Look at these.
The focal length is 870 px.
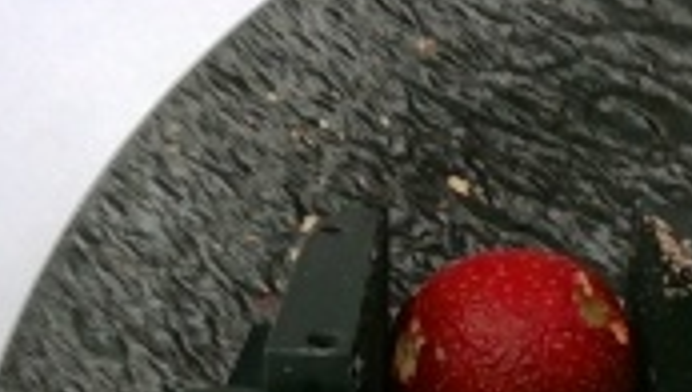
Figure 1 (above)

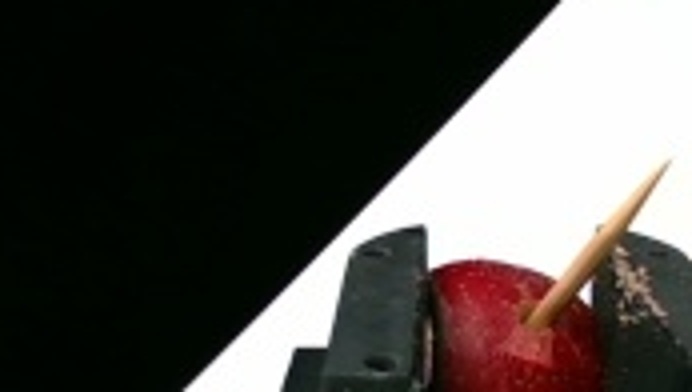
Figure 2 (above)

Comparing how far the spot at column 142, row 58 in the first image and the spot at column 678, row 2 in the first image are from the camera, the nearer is the spot at column 678, row 2 in the first image.
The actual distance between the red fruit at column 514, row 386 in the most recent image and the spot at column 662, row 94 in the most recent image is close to 36 cm.
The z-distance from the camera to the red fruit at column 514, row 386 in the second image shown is 9 cm.
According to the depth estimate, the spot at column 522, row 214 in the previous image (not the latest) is 15 cm from the camera.
